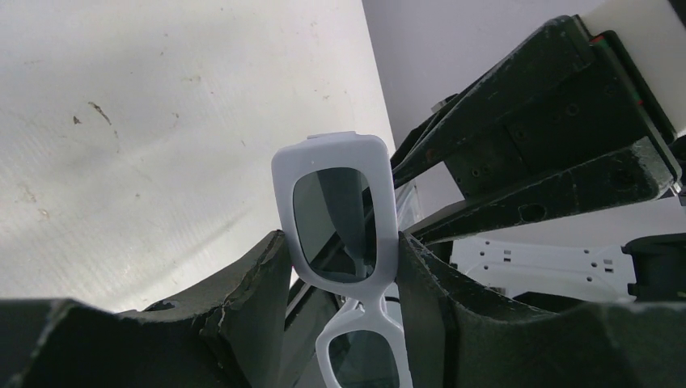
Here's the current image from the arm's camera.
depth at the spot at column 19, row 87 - 187 millimeters
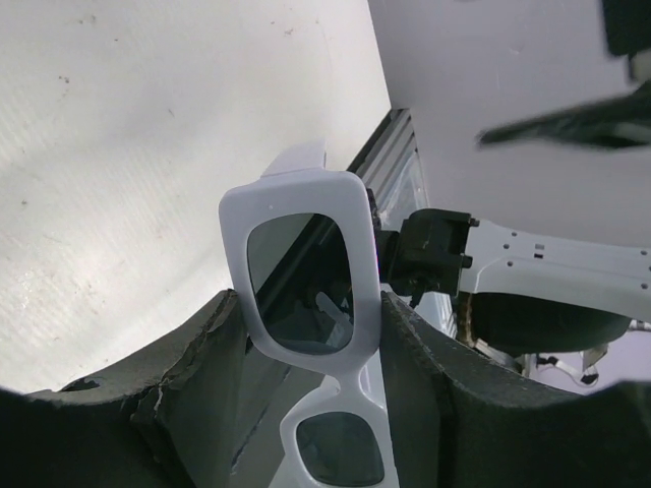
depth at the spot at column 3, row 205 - 213 millimeters
